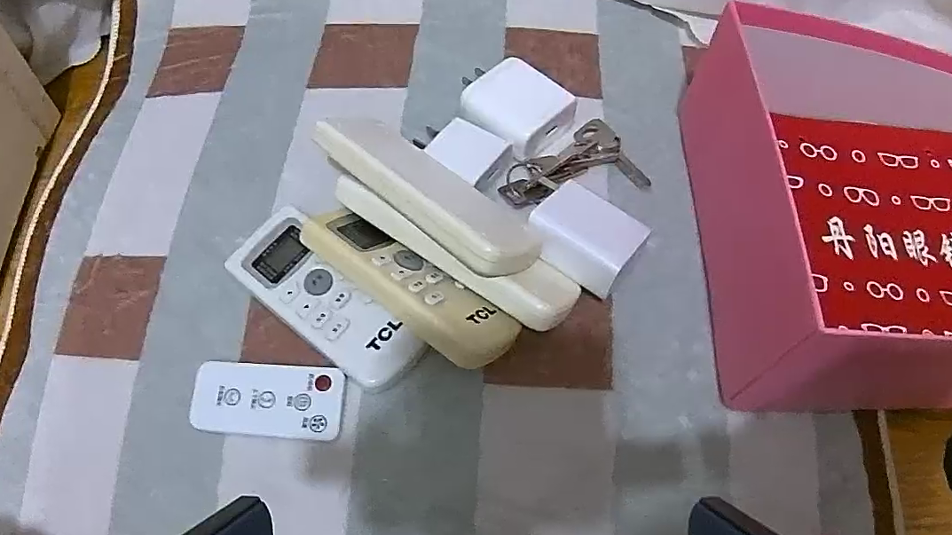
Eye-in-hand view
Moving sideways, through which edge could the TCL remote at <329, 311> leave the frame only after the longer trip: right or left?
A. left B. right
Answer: B. right
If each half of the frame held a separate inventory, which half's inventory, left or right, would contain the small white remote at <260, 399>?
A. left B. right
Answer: A. left
